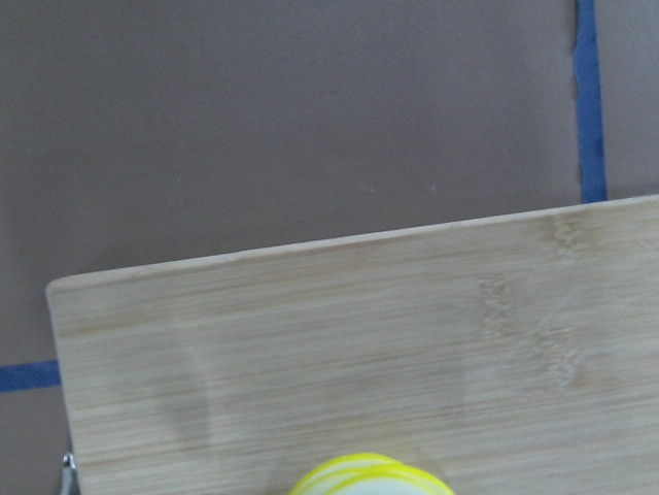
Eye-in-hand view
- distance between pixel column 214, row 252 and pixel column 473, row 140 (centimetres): 11.0
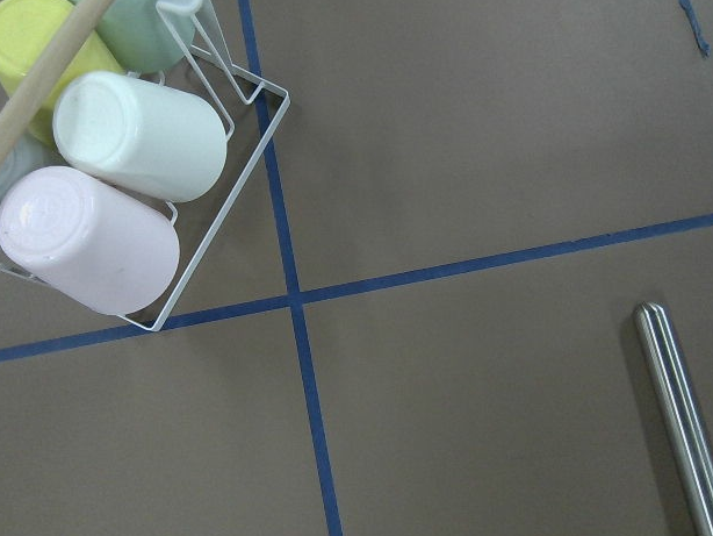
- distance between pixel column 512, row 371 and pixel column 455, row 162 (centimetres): 18.0
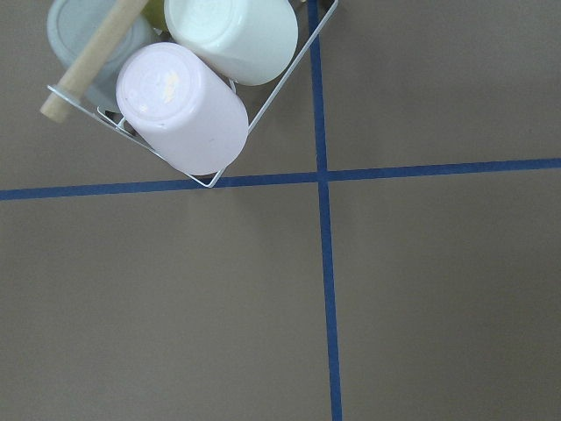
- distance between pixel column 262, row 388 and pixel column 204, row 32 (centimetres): 32.0
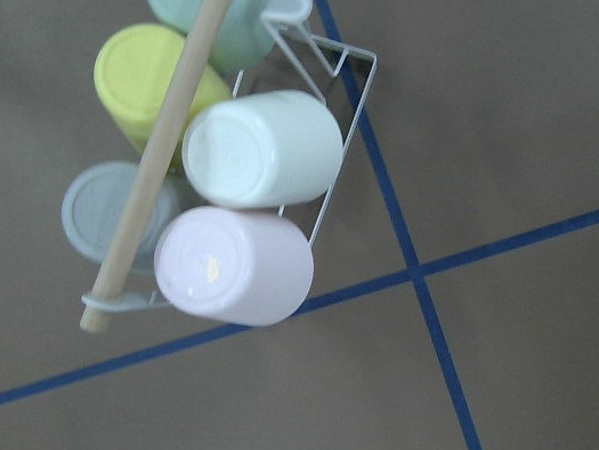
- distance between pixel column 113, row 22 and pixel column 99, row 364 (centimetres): 29.5
